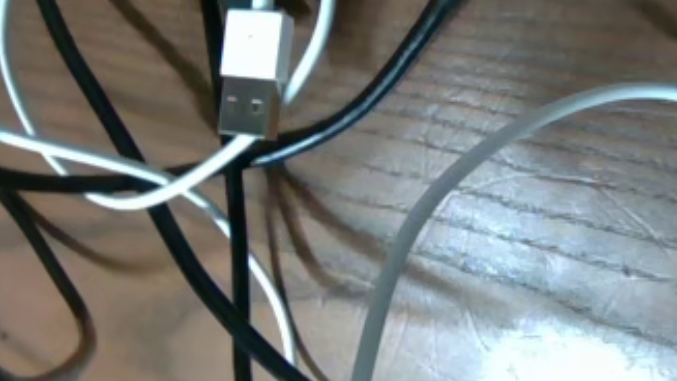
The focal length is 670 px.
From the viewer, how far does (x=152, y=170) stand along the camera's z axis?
185 millimetres

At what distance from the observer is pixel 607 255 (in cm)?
14.1

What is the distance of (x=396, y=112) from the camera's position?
0.158 metres

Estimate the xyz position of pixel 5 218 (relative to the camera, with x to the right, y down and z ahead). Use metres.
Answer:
(-0.109, 0.010, 0.241)

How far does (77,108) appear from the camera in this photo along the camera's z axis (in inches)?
8.28

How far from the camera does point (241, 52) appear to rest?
134 millimetres

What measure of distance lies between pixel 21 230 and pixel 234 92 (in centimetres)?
13.6

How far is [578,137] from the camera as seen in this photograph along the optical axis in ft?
0.453

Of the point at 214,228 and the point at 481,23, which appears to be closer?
the point at 481,23

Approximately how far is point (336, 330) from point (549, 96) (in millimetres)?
86

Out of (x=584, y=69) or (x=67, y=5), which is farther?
(x=67, y=5)

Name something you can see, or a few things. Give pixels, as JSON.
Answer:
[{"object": "white strand", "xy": [396, 266]}]

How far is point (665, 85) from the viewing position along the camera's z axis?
12.6 centimetres

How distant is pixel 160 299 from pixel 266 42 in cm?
11.0

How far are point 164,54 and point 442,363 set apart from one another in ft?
0.359

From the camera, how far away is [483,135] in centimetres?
14.9

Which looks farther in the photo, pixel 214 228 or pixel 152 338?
pixel 152 338

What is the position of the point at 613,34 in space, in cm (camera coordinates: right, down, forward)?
(5.5, -3.1, 13.0)
